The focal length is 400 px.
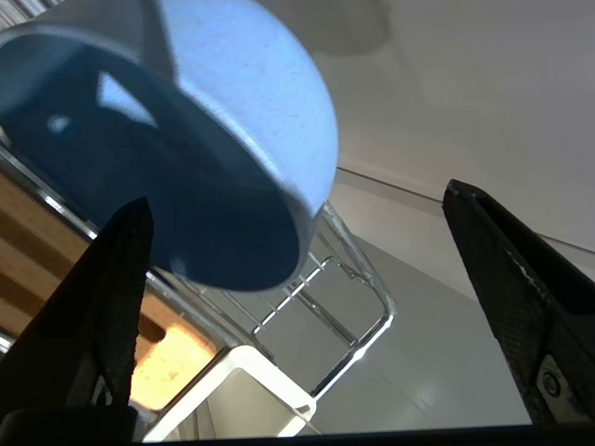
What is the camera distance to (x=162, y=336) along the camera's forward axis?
20.3 centimetres

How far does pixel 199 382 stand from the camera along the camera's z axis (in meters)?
0.21

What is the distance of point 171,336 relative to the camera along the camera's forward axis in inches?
8.03

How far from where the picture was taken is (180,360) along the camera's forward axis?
21.1 centimetres
